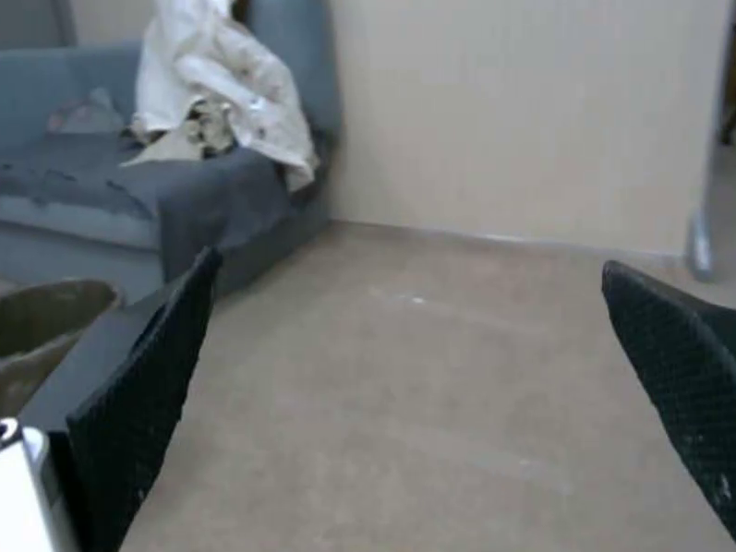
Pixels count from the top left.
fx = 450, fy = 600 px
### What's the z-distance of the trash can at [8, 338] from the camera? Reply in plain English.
I'd say 2 feet.

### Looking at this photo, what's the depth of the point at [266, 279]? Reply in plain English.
Estimated at 4 feet.

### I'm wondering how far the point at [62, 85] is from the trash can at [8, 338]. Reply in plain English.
Approximately 5 feet.

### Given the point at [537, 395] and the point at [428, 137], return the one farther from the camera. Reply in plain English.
the point at [428, 137]

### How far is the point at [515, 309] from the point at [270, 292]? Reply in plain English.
~2 feet

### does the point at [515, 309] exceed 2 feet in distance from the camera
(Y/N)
Y

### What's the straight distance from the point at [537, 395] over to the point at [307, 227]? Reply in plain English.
That's roughly 3 feet.

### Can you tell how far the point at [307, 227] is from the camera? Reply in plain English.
Maybe 5 feet.

